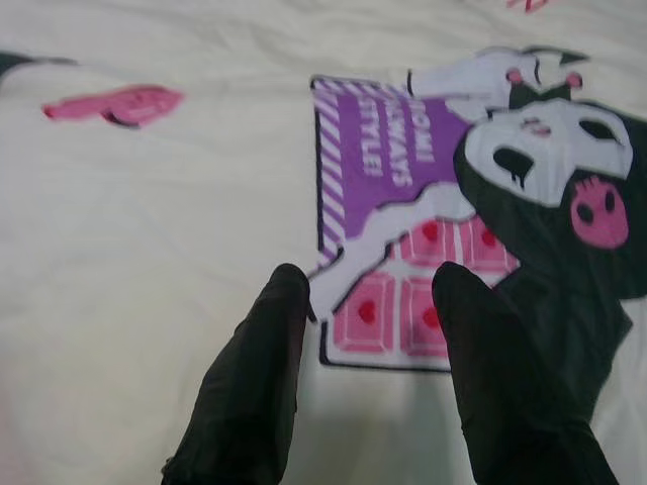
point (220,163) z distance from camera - 20.0 cm
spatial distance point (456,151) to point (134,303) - 16.1 cm
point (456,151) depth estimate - 20.6 cm
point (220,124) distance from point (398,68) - 14.8 cm
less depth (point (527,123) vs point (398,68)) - point (527,123)
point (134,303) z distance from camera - 16.0 cm
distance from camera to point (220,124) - 21.6 cm
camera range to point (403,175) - 19.6 cm
